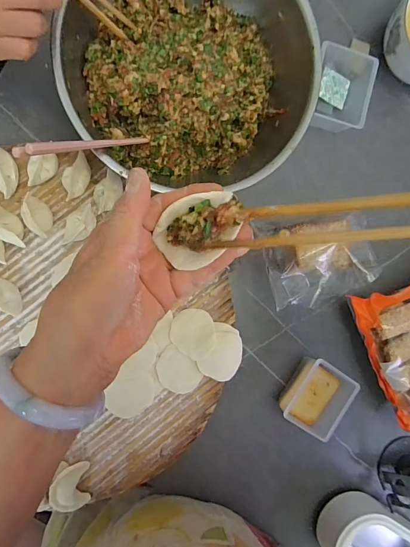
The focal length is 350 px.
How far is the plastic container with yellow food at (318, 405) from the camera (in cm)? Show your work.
Opposite edges: (336, 368), (299, 428)
Actual span ≈ 9.6 cm
Span in the image = √((336 − 299)² + (428 − 368)²) = 70 px
Distance = focal length × actual span / span in the image = 350 × 9.6 / 70 = 48.0 cm
